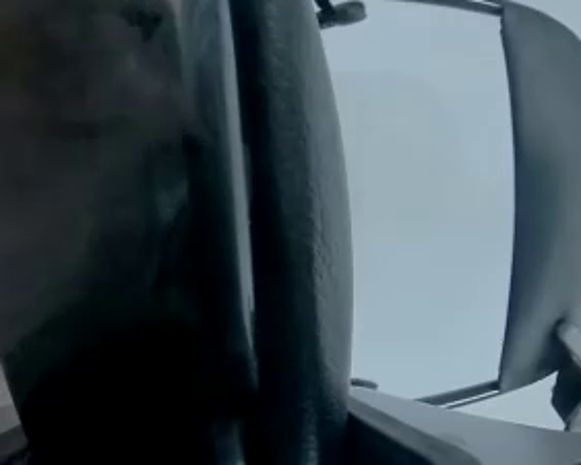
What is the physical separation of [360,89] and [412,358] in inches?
24.99

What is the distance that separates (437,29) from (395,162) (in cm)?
30.6

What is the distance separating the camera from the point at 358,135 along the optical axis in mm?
702

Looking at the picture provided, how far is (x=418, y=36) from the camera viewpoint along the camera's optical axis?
63.2cm

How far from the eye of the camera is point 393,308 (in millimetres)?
742

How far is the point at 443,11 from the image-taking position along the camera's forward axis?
0.60m

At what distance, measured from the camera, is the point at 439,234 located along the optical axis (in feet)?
2.27

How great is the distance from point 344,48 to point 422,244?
468 mm

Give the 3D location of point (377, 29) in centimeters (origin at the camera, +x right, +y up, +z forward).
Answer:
(21.1, 44.5, 64.9)

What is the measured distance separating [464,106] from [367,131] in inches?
8.42

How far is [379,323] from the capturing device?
75.6cm

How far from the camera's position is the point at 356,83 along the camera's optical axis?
682 mm

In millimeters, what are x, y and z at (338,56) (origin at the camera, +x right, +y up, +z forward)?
(121, 394, 678)

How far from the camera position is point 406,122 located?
67.3cm

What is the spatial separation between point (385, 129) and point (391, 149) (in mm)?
47

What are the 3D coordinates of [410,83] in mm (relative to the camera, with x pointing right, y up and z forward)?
(268, 316, 655)

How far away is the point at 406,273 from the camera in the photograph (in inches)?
28.49
